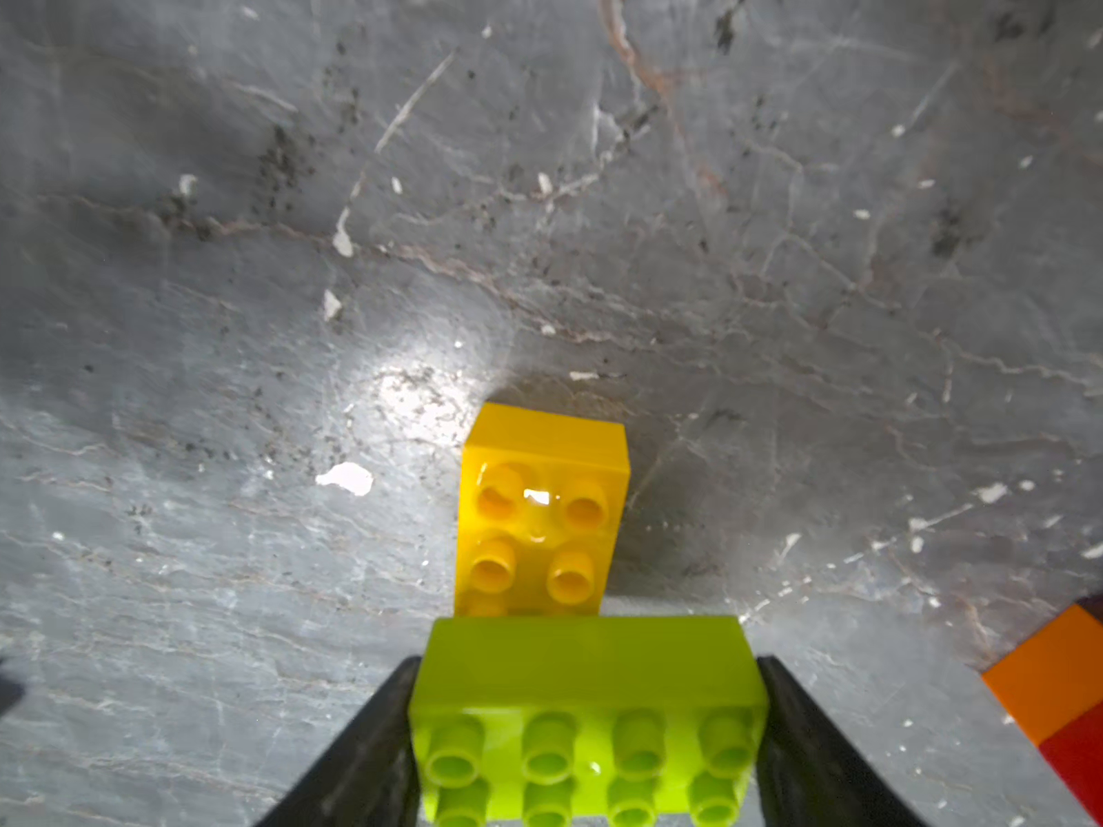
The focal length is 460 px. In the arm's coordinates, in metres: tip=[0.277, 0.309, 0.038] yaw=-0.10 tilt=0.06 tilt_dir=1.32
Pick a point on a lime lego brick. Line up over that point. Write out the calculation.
Lime lego brick: pixel (571, 716)
Going straight down, the gripper lands at: (599, 679)
Error right in the picture ≈ -0.005 m
Error up in the picture ≈ 0.002 m
Picture right, in the arm's axes = (cos(yaw), sin(yaw)) = (cos(-0.10), sin(-0.10)) = (0.995, -0.100)
Picture up, in the arm's axes = (-sin(yaw), cos(yaw)) = (0.100, 0.995)
Move = error right · picture right + error up · picture up = -0.005 · (0.995, -0.100) + 0.002 · (0.100, 0.995) = (-0.005, 0.002) m
New position = tip + move = (0.277, 0.309) + (-0.005, 0.002) = (0.272, 0.311) m
Length of the move = √((-0.005)² + 0.002²) = 0.005 m
Lined up before moving (within 0.02 m)? 0.005 < 0.02, so yes
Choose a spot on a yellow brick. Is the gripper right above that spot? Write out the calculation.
Yellow brick: pixel (543, 486)
Going straight down, the gripper lands at: (599, 679)
Error right in the picture ≈ -0.012 m
Error up in the picture ≈ 0.035 m
Picture right, in the arm's axes = (cos(yaw), sin(yaw)) = (cos(-0.10), sin(-0.10)) = (0.995, -0.100)
Picture up, in the arm's axes = (-sin(yaw), cos(yaw)) = (0.100, 0.995)
Move = error right · picture right + error up · picture up = -0.012 · (0.995, -0.100) + 0.035 · (0.100, 0.995) = (-0.008, 0.036) m
New position = tip + move = (0.277, 0.309) + (-0.008, 0.036) = (0.269, 0.345) m
Length of the move = √((-0.008)² + 0.036²) = 0.037 m
Lined up (within 0.02 m)? 0.037 ≥ 0.02, so no
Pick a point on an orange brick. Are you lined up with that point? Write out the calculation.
Orange brick: pixel (1071, 664)
Going straight down, the gripper lands at: (599, 679)
Error right in the picture ≈ 0.125 m
Error up in the picture ≈ -0.020 m, ignoring height (the point only appears above the landing spot because of the viewpoint)
Picture right, in the arm's axes = (cos(yaw), sin(yaw)) = (cos(-0.10), sin(-0.10)) = (0.995, -0.100)
Picture up, in the arm's axes = (-sin(yaw), cos(yaw)) = (0.100, 0.995)
Move = error right · picture right + error up · picture up = 0.125 · (0.995, -0.100) + (-0.020) · (0.100, 0.995) = (0.122, -0.032) m
New position = tip + move = (0.277, 0.309) + (0.122, -0.032) = (0.399, 0.277) m
Length of the move = √(0.122² + (-0.032)²) = 0.126 m
Lined up (within 0.02 m)? 0.126 ≥ 0.02, so no
